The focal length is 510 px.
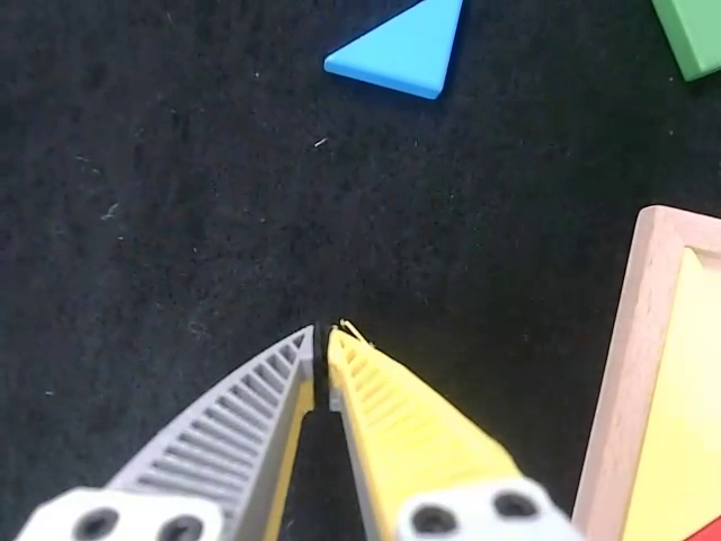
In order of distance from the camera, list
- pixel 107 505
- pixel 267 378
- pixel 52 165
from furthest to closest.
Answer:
pixel 52 165 > pixel 267 378 > pixel 107 505

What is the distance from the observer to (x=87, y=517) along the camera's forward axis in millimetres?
72

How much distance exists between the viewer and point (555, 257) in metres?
0.148

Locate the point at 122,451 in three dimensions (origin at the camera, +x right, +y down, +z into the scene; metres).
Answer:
(-0.061, 0.051, 0.139)

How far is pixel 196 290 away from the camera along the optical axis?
0.142 m

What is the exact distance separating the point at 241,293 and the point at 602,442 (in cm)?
10.7

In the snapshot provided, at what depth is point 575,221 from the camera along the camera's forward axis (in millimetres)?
149

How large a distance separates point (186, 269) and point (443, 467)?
8.9cm

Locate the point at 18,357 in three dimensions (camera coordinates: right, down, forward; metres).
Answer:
(-0.089, 0.025, 0.139)

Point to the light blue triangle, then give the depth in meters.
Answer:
(406, 51), 0.142 meters

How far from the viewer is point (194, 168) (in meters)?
0.143

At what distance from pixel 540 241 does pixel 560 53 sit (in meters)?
0.056

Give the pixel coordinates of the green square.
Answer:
[692, 33]

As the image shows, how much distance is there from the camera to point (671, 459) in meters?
0.142

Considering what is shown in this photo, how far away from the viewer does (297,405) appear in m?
0.118

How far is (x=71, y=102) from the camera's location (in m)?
0.142

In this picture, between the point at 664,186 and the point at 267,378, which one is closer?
the point at 267,378

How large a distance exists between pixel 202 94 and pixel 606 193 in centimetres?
11.9

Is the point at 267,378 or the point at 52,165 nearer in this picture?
the point at 267,378
